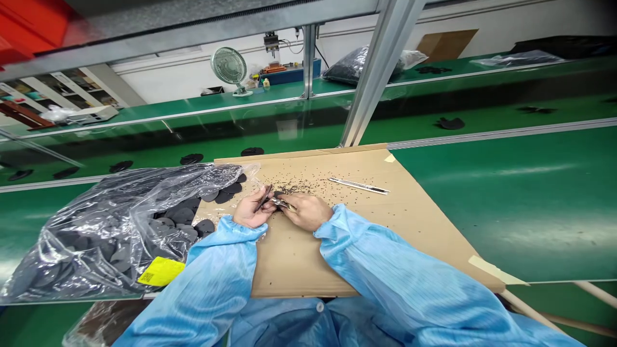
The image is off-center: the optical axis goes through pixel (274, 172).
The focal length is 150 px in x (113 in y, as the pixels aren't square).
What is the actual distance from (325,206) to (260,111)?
1269 millimetres

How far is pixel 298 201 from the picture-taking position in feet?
0.936

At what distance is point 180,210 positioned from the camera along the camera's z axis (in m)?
0.387

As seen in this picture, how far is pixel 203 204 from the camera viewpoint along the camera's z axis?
40.9cm

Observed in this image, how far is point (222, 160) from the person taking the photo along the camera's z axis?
1.700 feet

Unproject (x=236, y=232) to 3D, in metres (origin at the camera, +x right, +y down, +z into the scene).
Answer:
(-0.064, 0.135, 0.257)

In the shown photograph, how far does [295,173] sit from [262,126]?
115.0cm

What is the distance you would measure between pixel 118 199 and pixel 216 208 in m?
0.275

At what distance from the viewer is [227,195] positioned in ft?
1.390

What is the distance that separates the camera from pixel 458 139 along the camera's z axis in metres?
0.444

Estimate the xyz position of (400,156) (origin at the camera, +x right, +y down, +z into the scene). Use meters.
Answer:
(0.365, -0.061, 0.435)

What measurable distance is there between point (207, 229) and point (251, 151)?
353mm

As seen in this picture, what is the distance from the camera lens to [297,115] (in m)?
1.544

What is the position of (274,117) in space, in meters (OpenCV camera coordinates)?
(0.004, -0.669, 1.389)

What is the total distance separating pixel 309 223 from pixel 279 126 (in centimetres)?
128.7

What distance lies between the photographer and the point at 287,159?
1.608 ft

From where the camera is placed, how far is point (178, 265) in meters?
0.289
